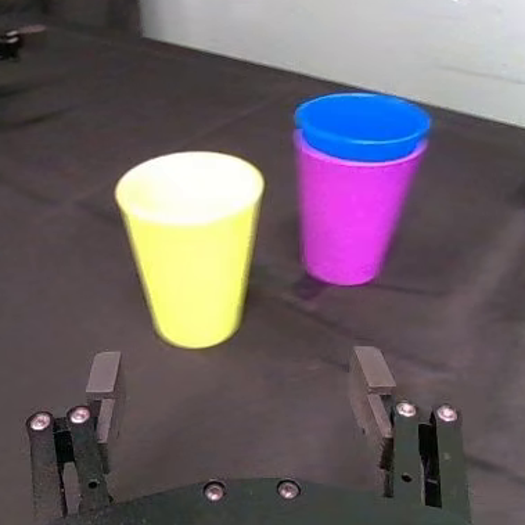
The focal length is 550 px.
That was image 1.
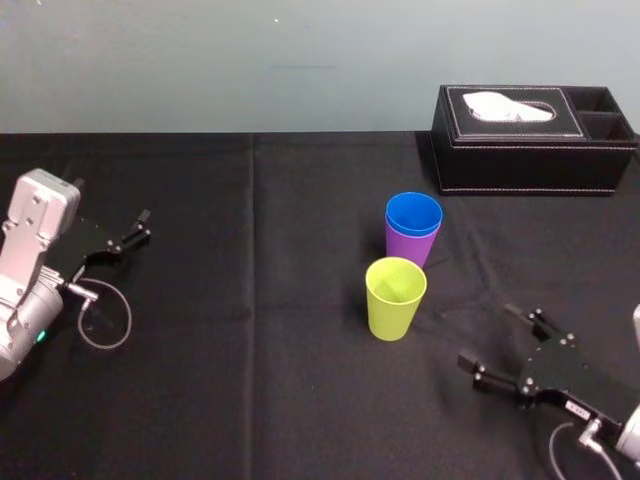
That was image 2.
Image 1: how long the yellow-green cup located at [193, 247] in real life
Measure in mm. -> ~96 millimeters.
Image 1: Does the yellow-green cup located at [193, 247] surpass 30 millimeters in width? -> Yes.
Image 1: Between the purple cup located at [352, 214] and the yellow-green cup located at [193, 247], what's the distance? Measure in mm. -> ~90 millimeters.
